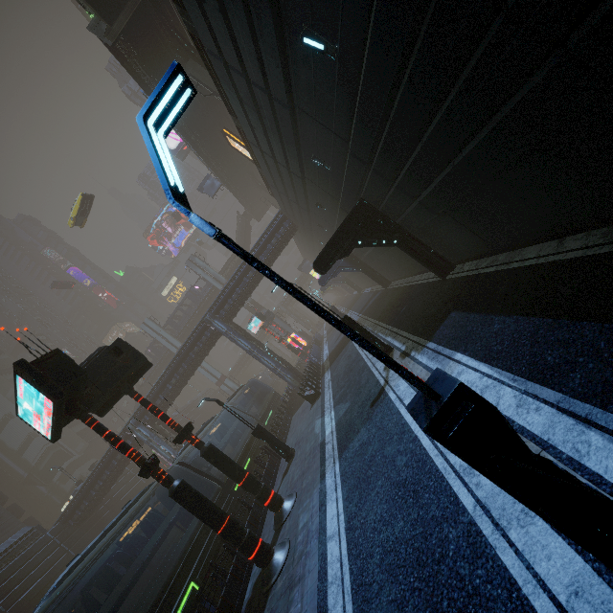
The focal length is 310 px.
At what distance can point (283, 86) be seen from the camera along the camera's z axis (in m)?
9.22

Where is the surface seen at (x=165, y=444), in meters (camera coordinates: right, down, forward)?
(-14.37, 14.08, 31.17)

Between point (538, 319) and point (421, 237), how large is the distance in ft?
25.4

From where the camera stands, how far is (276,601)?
311 inches

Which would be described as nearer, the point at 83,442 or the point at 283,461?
the point at 283,461

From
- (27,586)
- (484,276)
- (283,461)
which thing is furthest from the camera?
(27,586)

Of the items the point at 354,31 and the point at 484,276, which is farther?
the point at 484,276

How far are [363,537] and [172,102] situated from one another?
313 inches

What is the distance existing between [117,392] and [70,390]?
3.26m

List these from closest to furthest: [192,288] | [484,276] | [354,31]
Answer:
[354,31] → [484,276] → [192,288]

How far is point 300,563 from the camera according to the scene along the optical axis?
809cm

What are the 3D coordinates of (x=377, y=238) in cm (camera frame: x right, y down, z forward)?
(305, -289, 1311)

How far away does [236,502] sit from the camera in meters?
15.1

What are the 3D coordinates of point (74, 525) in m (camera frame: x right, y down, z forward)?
(-24.37, 22.96, 32.16)

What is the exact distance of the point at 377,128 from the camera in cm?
802

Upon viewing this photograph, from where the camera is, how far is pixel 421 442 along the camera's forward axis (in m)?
6.83

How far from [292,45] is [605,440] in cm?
984

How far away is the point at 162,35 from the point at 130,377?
23.2 meters

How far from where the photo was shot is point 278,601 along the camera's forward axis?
25.7 feet

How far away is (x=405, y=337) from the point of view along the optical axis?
12.6 m

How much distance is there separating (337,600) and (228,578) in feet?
20.2

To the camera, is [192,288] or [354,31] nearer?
[354,31]

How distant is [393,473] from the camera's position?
702 cm
